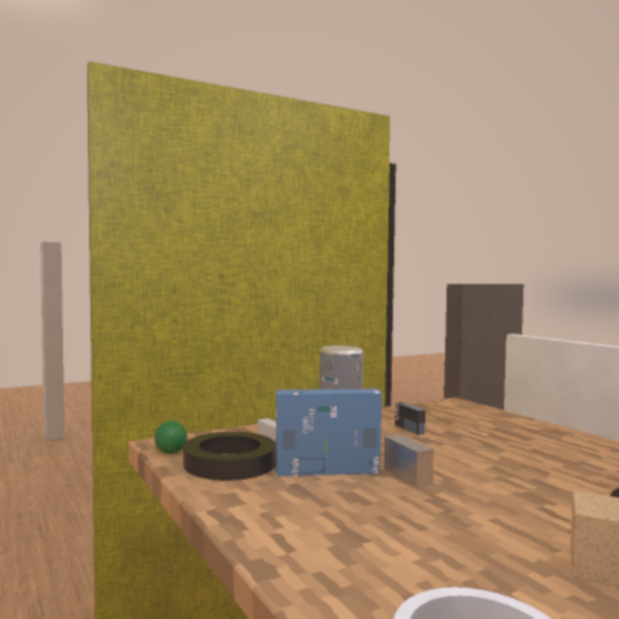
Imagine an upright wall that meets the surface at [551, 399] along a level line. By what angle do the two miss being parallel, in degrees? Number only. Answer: 0
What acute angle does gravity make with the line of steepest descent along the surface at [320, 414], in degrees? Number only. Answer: 0
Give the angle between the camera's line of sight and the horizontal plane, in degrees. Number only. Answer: 4
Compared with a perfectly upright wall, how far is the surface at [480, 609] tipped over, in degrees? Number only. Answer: 0
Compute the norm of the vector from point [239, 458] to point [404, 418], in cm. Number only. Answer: 31.5
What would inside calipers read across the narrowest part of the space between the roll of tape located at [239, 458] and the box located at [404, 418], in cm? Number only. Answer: 23.6
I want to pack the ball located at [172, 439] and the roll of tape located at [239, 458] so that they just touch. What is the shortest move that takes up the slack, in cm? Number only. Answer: 1.0
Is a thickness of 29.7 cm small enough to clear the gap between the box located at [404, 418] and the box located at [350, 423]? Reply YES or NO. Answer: NO
